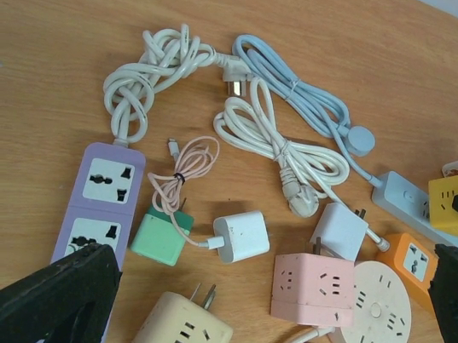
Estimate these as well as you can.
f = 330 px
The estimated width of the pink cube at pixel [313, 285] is 77 mm.
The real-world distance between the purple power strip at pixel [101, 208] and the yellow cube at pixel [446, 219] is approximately 354 mm.
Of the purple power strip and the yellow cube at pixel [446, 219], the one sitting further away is the yellow cube.
